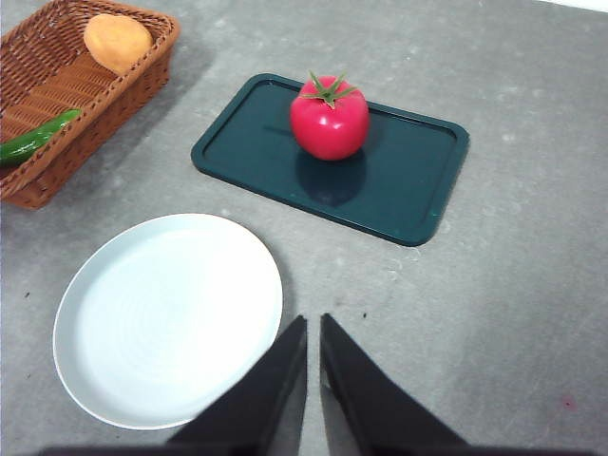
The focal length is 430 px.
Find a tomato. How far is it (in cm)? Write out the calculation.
Position in the image: (330, 118)
Endpoints: (329, 76), (329, 160)
Size in pixels = 160 - 76 = 84 px
True size ~ 8.2 cm
Distance = focal length * true size / size in pixels = 430 * 8.2 / 84 = 42.0 cm
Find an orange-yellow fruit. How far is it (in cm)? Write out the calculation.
Position in the image: (117, 43)
Endpoints: (95, 60), (134, 20)
Size in pixels = sqrt((134 - 95)**2 + (60 - 20)**2) = 56 px
True size ~ 6.4 cm
Distance = focal length * true size / size in pixels = 430 * 6.4 / 56 = 49.1 cm
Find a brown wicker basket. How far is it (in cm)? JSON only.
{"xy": [57, 95], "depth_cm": 52.7}
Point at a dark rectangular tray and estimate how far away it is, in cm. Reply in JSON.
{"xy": [408, 181], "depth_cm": 42.8}
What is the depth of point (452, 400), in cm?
31.9
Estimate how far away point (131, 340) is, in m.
0.352
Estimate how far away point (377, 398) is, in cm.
7.8
